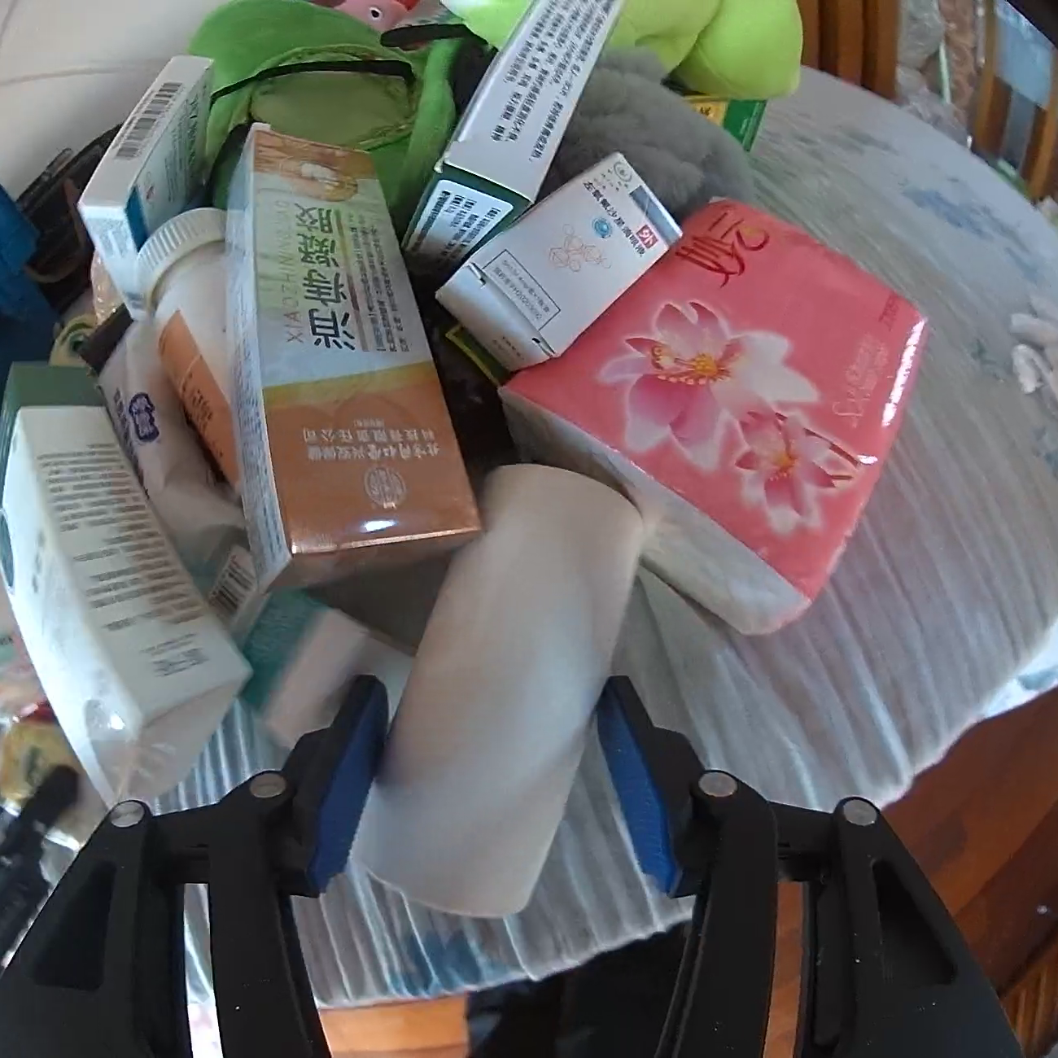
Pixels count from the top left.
If the pink tissue pack slides right in the image, does the sideways gap between it and the white paper roll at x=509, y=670 get smaller?
Answer: no
Scanning the image like a line of Arabic text, which would you come to first, the white paper roll or the pink tissue pack?
Answer: the pink tissue pack
If detections are sorted by top-left-origin y in descending order, which comes first, the pink tissue pack or the white paper roll?
Answer: the white paper roll
